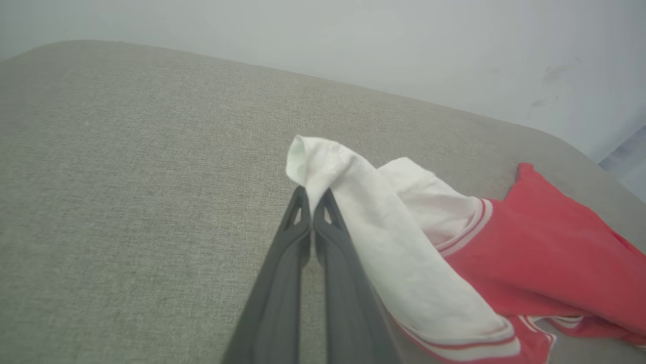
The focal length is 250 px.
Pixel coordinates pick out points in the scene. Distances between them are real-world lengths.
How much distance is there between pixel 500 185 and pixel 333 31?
46.5 cm

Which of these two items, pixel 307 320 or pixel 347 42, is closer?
pixel 307 320

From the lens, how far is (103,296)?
136 mm

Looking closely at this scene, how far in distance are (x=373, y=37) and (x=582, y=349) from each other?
23.95 inches

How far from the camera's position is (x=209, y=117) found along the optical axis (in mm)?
263

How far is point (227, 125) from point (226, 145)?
34 millimetres

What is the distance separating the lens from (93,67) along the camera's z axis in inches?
11.59

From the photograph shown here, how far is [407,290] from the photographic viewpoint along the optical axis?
11.2 centimetres

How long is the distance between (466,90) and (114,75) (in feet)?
2.516

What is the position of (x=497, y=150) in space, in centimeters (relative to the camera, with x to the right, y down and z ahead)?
(27.0, -3.6, 37.2)

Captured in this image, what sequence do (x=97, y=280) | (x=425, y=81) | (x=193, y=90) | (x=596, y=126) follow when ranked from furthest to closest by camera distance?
(x=596, y=126), (x=425, y=81), (x=193, y=90), (x=97, y=280)

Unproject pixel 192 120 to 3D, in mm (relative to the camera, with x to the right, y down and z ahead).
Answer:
(-130, -54, 251)

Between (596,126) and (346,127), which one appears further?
(596,126)

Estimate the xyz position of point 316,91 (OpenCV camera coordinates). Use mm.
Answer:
(-6, -127, 382)

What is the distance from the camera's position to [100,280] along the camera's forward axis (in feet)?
0.459

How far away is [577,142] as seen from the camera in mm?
838

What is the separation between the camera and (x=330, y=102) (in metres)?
0.358

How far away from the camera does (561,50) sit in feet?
2.034

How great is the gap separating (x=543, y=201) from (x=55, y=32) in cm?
94.8

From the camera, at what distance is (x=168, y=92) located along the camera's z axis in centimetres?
28.2

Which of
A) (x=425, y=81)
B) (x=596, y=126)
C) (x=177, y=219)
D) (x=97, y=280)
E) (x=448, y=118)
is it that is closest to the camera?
(x=97, y=280)

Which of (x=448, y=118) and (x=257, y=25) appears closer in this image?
(x=448, y=118)

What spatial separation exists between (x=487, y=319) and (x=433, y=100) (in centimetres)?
69.3
